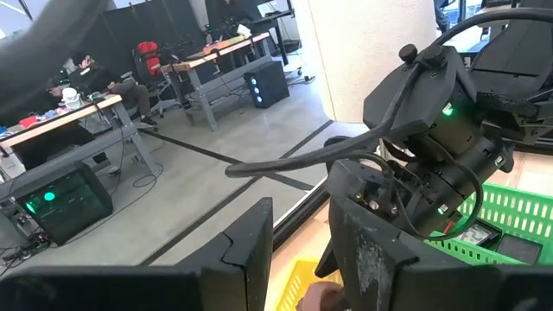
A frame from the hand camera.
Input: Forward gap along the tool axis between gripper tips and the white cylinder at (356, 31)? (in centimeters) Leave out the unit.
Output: 23.3
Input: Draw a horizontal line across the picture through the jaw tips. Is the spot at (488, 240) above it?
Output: no
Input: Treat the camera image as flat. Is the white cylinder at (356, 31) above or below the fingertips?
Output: above
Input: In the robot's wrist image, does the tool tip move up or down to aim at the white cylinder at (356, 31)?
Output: up
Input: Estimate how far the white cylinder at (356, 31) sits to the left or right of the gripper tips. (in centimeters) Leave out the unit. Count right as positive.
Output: +7.3
